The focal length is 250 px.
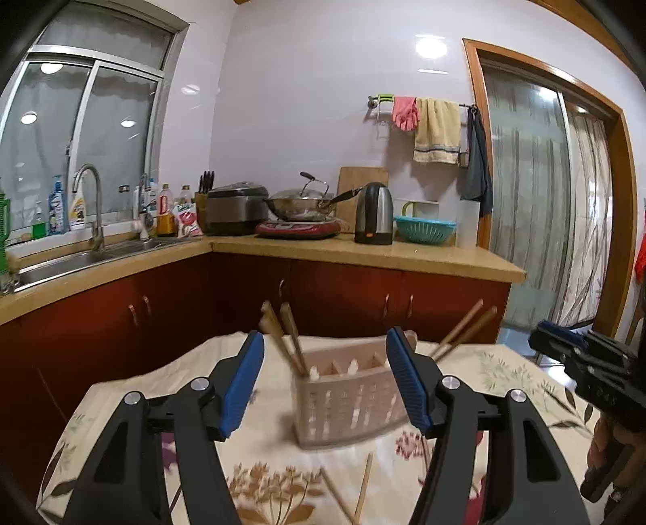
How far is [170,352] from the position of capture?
0.714 metres

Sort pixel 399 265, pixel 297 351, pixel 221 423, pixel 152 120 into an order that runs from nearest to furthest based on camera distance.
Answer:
pixel 221 423, pixel 297 351, pixel 399 265, pixel 152 120

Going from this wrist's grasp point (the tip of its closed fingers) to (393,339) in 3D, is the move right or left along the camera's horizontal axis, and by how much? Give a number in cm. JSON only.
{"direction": "right", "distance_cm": 3.1}

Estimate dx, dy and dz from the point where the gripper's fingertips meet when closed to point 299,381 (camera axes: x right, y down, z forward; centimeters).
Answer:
(-2.6, 8.4, 11.9)

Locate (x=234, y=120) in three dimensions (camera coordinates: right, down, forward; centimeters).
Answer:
(-60.9, -102.8, 137.3)

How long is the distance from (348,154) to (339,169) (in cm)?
9.6

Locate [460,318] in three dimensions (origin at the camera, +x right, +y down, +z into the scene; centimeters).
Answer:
(43.6, 15.2, 70.1)

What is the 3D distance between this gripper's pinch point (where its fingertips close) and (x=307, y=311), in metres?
0.733

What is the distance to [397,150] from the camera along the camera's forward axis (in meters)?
1.141

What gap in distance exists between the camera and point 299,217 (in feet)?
3.307

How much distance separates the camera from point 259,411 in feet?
1.173

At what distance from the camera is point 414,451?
0.276 m

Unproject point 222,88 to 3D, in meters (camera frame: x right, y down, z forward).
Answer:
(-0.757, -1.358, 1.343)

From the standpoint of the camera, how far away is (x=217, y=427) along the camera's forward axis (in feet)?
0.193

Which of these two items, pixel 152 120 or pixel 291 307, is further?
pixel 152 120

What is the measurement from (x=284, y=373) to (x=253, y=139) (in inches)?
55.91

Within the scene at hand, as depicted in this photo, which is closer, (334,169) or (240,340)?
(240,340)

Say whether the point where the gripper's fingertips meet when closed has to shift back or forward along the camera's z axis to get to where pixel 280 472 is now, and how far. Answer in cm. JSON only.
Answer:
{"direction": "forward", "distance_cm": 11.5}

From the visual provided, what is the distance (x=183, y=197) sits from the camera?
1101 millimetres

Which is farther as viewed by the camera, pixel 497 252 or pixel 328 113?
pixel 497 252

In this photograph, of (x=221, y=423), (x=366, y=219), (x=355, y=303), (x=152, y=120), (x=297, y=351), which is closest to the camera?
(x=221, y=423)

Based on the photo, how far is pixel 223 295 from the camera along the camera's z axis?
97.4 cm

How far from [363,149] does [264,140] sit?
617 mm

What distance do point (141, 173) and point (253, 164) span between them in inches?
29.04

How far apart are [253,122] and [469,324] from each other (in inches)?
63.02

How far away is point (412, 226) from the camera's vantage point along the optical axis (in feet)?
3.155

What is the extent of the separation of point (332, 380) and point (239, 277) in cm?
75.8
